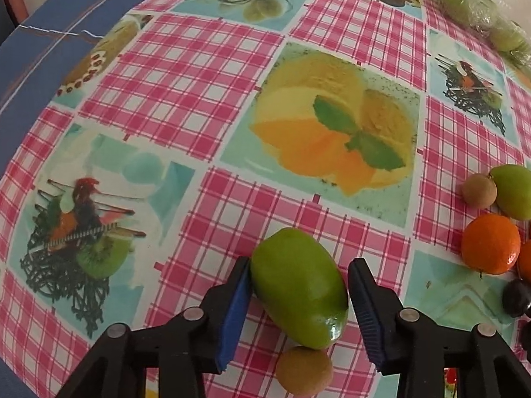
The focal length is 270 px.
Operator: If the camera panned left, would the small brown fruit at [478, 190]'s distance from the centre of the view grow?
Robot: yes
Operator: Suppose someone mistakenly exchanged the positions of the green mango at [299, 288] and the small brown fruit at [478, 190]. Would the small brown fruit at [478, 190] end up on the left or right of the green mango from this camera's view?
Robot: left
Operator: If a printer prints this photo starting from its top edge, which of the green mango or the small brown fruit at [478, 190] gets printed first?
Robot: the small brown fruit
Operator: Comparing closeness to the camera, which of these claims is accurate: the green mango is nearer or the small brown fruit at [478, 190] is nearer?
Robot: the green mango is nearer
